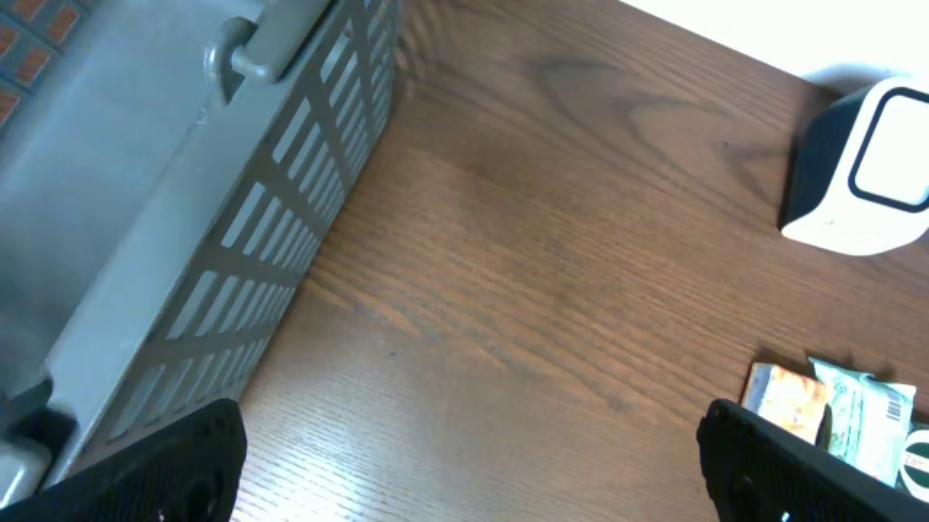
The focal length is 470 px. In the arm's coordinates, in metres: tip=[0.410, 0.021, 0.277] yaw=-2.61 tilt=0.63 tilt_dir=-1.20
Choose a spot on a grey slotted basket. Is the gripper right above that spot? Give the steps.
Grey slotted basket: at (263, 209)
Spot straight below the gripper: (423, 362)
Gap right in the image ≈ -0.069 m
Gap up in the image ≈ 0.067 m
Image right, in the arm's axes = (cos(yaw), sin(yaw)) = (cos(-2.61), sin(-2.61)) = (-0.862, -0.507)
Image up, in the arm's axes = (-sin(yaw), cos(yaw)) = (0.507, -0.862)
Move = gap right * image right + gap up * image up = -0.069 * (-0.862, -0.507) + 0.067 * (0.507, -0.862) = (0.093, -0.023) m
Target = tip + move = (0.410, 0.021) + (0.093, -0.023) = (0.503, -0.002) m
Length of the move = sqrt(0.093^2 + (-0.023)^2) = 0.096 m
Lined up (within 0.02 m)? 0.096 >= 0.02, so no
